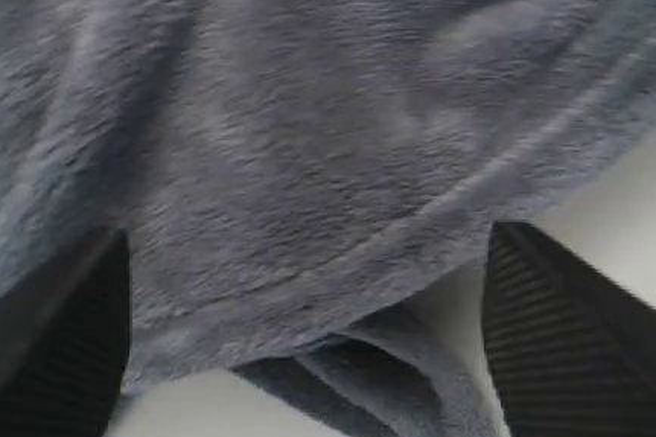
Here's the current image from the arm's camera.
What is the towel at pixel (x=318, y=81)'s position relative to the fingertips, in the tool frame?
0.1 inches right, 0.3 inches up and 3.6 inches forward in the gripper frame.
